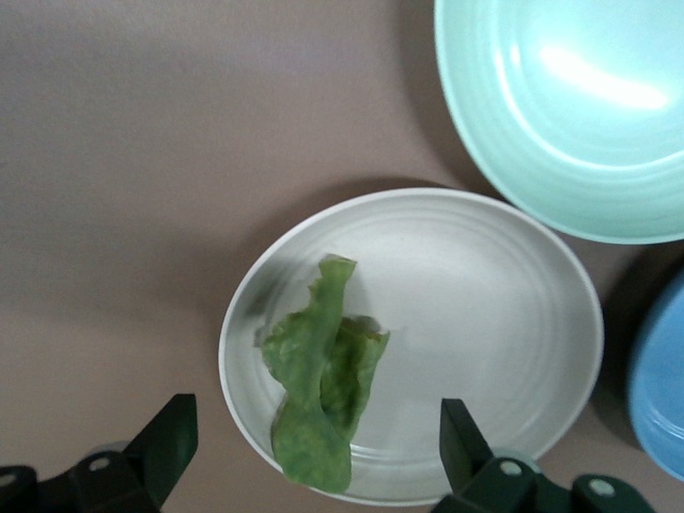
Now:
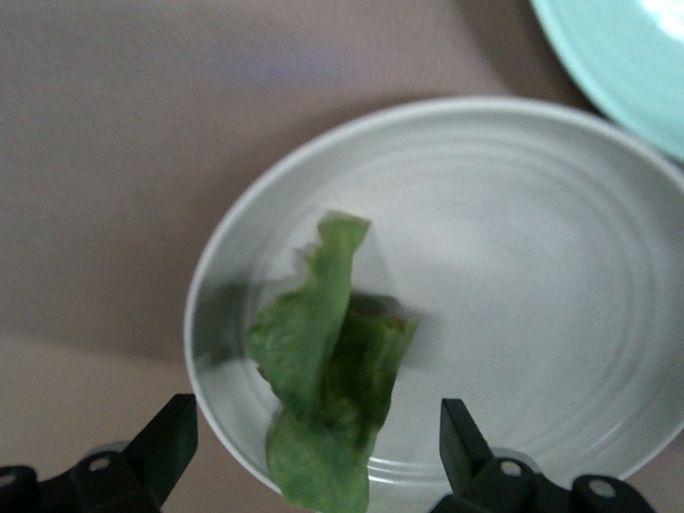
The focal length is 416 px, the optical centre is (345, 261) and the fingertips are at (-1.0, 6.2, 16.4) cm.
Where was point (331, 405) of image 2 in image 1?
[326, 395]
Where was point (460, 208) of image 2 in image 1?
[420, 254]
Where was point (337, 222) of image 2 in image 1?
[333, 263]
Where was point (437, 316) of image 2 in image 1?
[404, 331]
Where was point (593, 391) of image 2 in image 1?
[520, 389]
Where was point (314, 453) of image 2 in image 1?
[312, 433]
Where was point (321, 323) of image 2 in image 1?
[321, 334]
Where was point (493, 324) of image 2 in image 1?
[445, 337]
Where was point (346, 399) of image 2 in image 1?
[337, 390]
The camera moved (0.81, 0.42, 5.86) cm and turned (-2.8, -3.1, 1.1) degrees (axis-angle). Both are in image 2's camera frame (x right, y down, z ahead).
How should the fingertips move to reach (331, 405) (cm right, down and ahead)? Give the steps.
Match in image 1: (326, 395)
Lens distortion: small
Without the rotation = (326, 395) rotated by (2.8, 3.1, -1.1) degrees = (351, 373)
Disparity in y = 373 − 405 = -32 px
Pixels from centre = 373 − 261 = 112 px
Depth = (focal length × move down − pixels from centre × move ahead) ÷ disparity = (416 × 0.42 − 112 × 5.86) ÷ (-32) = (174.72 − 656.32) ÷ (-32) = -481.6 ÷ (-32) = 15.1 cm
Right of the camera = (x − centre x) × depth ÷ focal length = (331 − 345) × 15.1 ÷ 416 = -0.5 cm
Down from the camera = (y − centre y) × depth ÷ focal length = (405 − 261) × 15.1 ÷ 416 = 5.2 cm
Offset = (right, down, depth) − fingertips = (-0.5, 5.2, 15.1) − (-1.0, 6.2, 16.4) = (0.5, -1.0, -1.3) cm
Between the fingers? maybe
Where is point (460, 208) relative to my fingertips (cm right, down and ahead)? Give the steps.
Match in image 1: (420, 254)
Lens distortion: small
Without the rotation = (420, 254) rotated by (2.8, 3.1, -1.1) degrees = (443, 232)
Disparity in y = 232 − 208 = 24 px
Pixels from centre = 232 − 261 = -29 px
Depth = (focal length × move down − pixels from centre × move ahead) ÷ disparity = (416 × 0.42 − (-29) × 5.86) ÷ 24 = (174.72 − (-169.94)) ÷ 24 = 344.66 ÷ 24 = 14.4 cm
Right of the camera = (x − centre x) × depth ÷ focal length = (460 − 345) × 14.4 ÷ 416 = 4.0 cm
Down from the camera = (y − centre y) × depth ÷ focal length = (208 − 261) × 14.4 ÷ 416 = -1.8 cm
Offset = (right, down, depth) − fingertips = (4.0, -1.8, 14.4) − (-1.0, 6.2, 16.4) = (5.0, -8.0, -2.0) cm
Between the fingers? no
